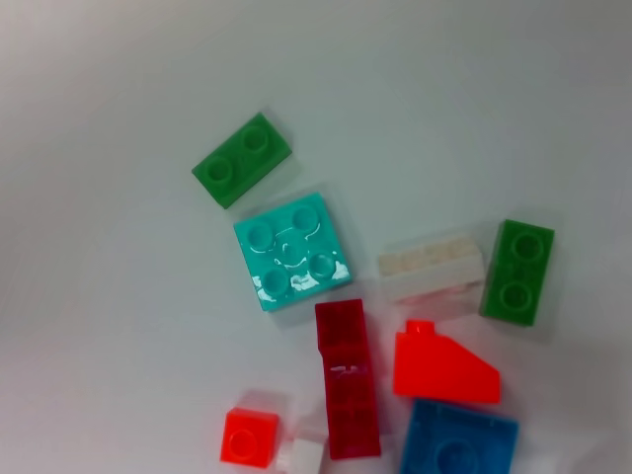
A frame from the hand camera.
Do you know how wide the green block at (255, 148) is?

0.017 m

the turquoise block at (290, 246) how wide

0.030 m

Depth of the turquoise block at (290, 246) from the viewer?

0.196 m

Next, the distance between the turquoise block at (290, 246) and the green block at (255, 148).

0.036 m

